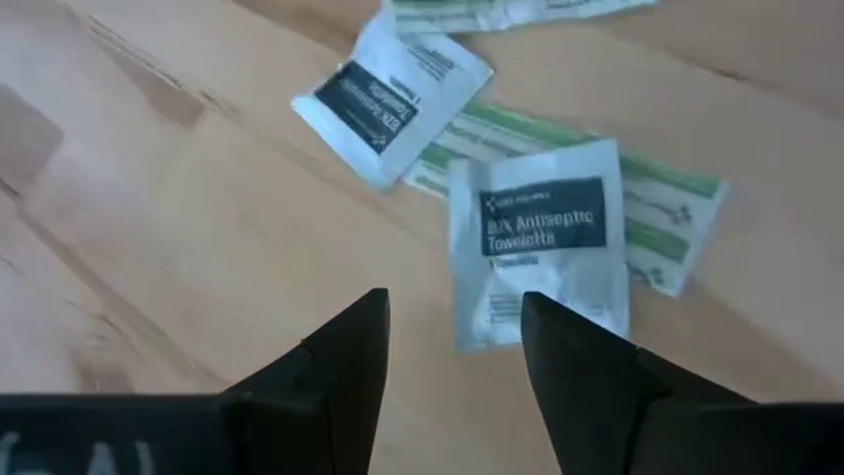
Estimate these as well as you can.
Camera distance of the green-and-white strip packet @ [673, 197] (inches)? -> about 4.7 in
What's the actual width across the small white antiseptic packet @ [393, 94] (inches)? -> about 2.2 in
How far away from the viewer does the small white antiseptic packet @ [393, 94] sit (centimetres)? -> about 15.0 cm
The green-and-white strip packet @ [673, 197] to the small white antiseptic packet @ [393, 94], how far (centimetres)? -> about 9.5 cm
